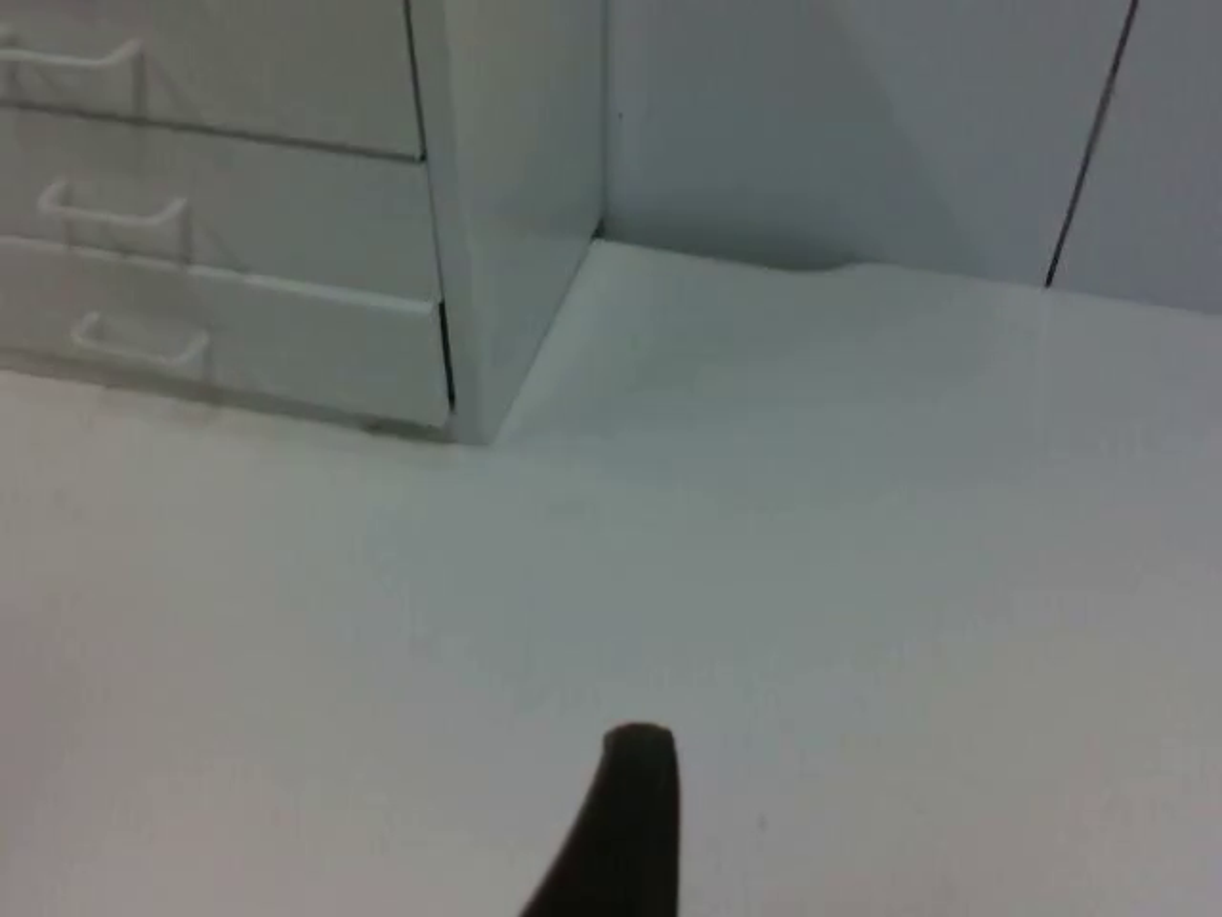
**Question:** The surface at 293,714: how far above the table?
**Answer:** 0.0 centimeters

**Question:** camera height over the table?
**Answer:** 39.7 centimeters

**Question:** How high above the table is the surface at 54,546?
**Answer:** 0.0 centimeters

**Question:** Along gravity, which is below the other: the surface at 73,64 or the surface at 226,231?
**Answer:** The surface at 226,231

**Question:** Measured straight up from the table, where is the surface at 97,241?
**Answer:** 9.5 centimeters

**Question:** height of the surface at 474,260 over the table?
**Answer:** 11.2 centimeters

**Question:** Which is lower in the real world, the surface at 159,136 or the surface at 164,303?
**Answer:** The surface at 164,303

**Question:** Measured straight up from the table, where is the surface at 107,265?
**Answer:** 8.3 centimeters

